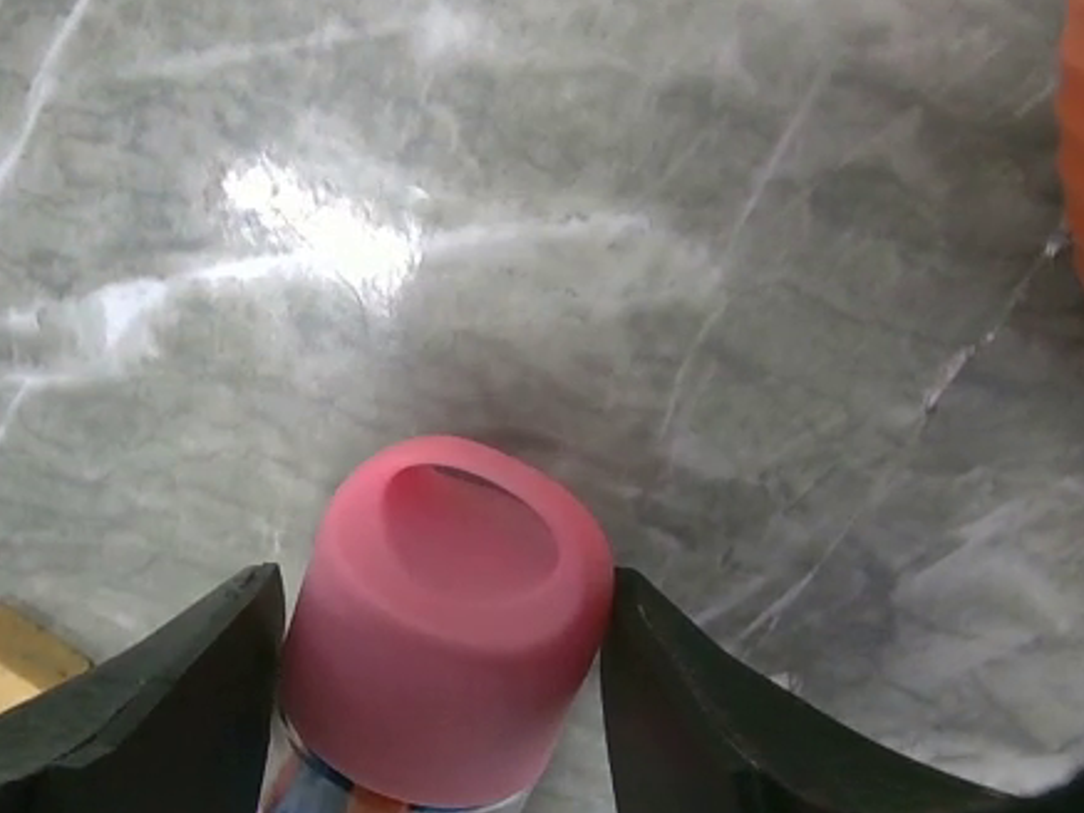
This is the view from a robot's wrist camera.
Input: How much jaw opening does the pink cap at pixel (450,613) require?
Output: 4.0 cm
